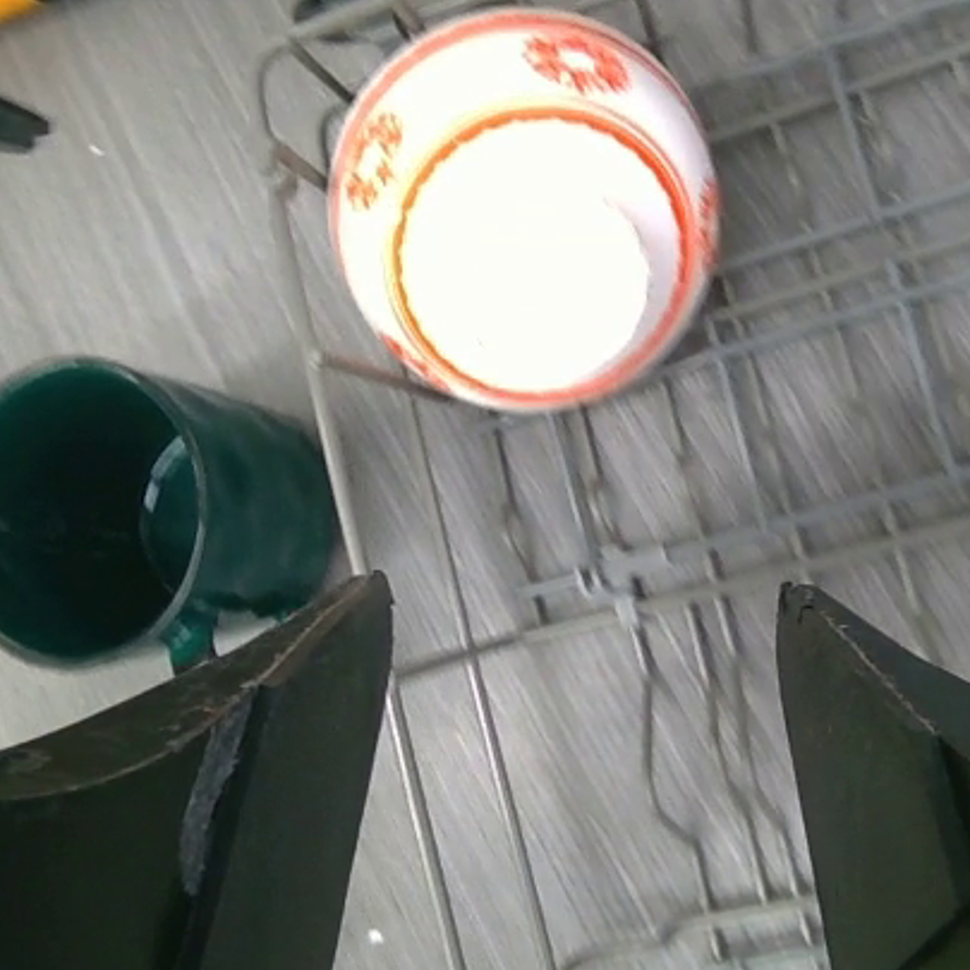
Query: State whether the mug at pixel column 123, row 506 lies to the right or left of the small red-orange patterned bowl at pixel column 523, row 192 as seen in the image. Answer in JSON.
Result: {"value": "left"}
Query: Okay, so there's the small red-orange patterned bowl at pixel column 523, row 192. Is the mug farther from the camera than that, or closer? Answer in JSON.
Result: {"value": "farther"}
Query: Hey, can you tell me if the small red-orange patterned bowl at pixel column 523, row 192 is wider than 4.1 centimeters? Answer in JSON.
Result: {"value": true}
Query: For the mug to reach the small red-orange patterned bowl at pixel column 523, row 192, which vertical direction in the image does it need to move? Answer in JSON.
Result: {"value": "up"}
